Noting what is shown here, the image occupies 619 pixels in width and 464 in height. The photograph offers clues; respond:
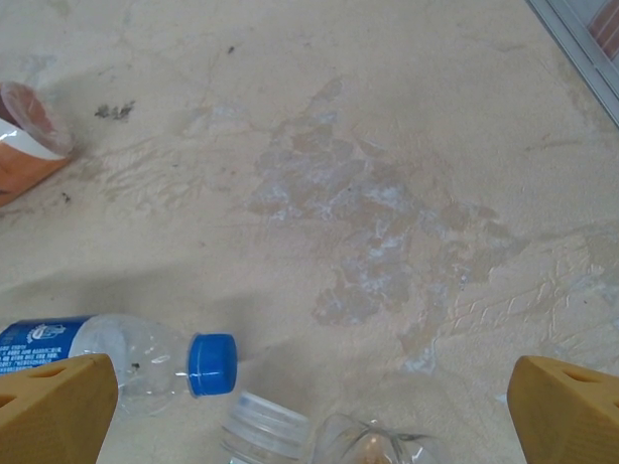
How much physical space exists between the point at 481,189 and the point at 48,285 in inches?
11.23

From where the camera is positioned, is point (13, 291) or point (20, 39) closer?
point (13, 291)

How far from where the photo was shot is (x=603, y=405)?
67 mm

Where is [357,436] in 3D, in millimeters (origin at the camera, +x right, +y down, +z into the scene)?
(26, 109, 210)

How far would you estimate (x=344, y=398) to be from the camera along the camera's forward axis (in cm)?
21.8

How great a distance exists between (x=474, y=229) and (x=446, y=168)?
0.144 ft

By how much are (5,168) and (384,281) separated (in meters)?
0.239

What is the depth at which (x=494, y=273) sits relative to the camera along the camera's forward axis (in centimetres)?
23.0

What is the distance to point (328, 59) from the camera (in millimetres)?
292

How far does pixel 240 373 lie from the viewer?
22.8cm

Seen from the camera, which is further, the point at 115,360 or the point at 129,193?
the point at 129,193

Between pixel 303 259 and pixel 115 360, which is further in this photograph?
pixel 303 259

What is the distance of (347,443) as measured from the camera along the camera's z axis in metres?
0.210

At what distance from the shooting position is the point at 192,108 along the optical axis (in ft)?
0.956

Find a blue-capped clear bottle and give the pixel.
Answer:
(140, 356)

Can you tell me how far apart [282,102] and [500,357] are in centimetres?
21.5

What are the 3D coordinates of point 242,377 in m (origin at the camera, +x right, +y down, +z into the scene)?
(-0.038, 0.084, 0.227)

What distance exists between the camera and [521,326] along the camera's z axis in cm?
21.9
